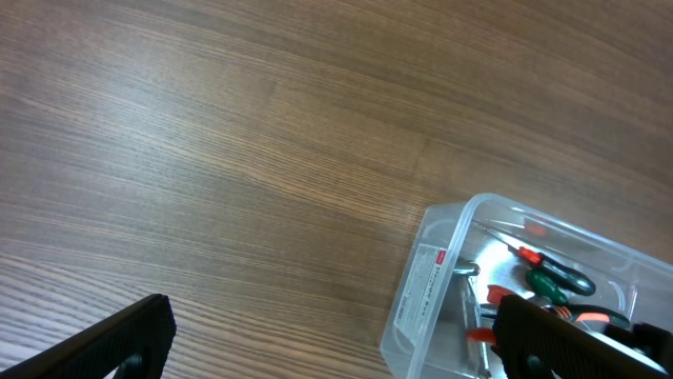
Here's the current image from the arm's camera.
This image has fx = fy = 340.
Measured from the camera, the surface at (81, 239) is 299 millimetres away.
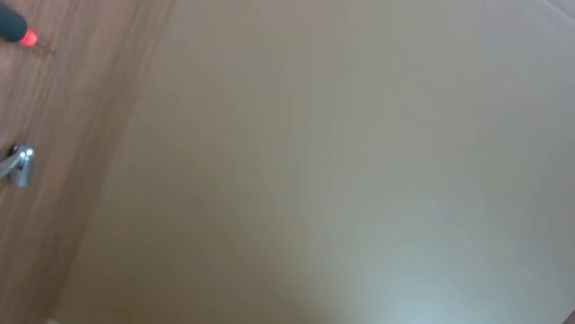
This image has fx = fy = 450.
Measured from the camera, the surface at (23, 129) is 362 millimetres away.
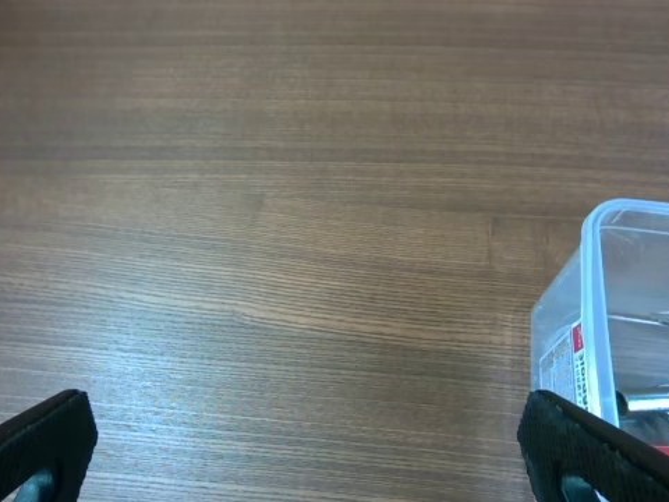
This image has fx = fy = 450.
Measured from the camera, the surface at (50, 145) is 366 millimetres away.
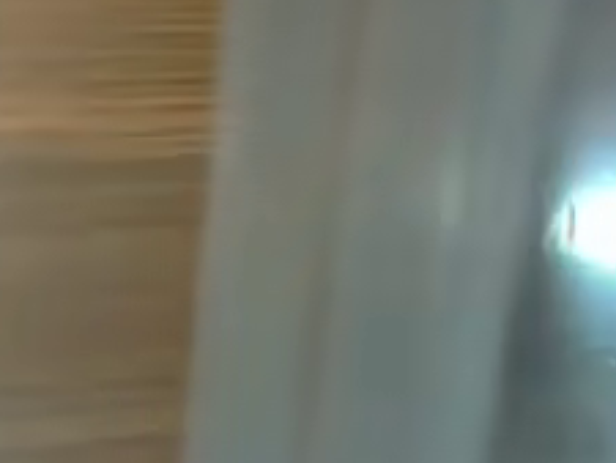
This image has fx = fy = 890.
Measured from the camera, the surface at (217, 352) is 219 millimetres away.
